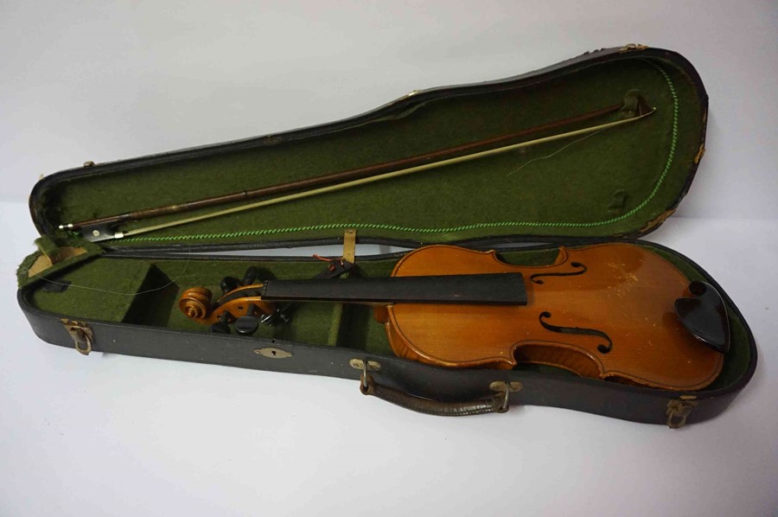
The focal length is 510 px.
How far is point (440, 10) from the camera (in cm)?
56.7
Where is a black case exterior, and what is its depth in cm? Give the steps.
Pixel: (385, 369)
Edges: (28, 286), (749, 379)
Span in pixels = sqrt((749 - 28)^2 + (379 - 286)^2) = 727 px
Real span ≈ 75.4 cm
Distance from the camera = focal length * real span / span in pixels = 510 * 75.4 / 727 = 52.9 cm
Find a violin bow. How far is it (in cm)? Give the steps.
Pixel: (340, 181)
Edges: (63, 228), (651, 111)
Span in pixels = sqrt((651 - 63)^2 + (228 - 111)^2) = 600 px
Real span ≈ 69.9 cm
Distance from the camera = focal length * real span / span in pixels = 510 * 69.9 / 600 = 59.4 cm
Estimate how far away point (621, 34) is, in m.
0.580
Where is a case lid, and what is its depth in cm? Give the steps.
Pixel: (440, 195)
Edges: (35, 216), (704, 128)
Span in pixels = sqrt((704 - 35)^2 + (216 - 128)^2) = 675 px
Real span ≈ 78.9 cm
Distance from the camera = focal length * real span / span in pixels = 510 * 78.9 / 675 = 59.6 cm
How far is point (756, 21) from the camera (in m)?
0.567
